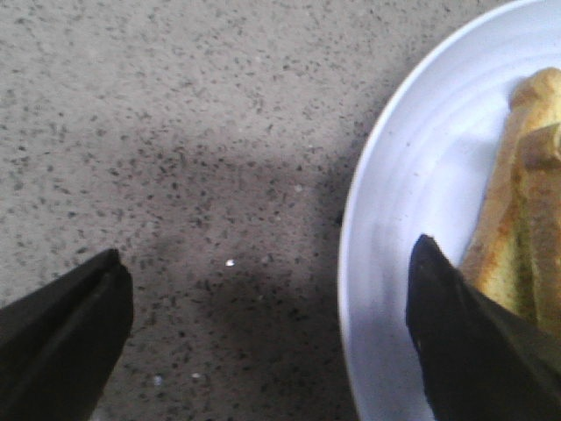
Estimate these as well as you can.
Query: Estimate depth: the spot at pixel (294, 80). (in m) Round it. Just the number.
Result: 0.17
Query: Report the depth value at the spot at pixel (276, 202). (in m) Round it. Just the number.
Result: 0.16
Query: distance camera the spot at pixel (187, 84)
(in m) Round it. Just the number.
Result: 0.17
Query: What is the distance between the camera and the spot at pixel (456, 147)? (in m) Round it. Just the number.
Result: 0.17
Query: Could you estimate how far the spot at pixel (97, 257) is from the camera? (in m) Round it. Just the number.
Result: 0.09
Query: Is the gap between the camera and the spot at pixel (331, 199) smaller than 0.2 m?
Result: Yes
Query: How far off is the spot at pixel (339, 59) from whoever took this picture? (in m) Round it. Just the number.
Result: 0.18
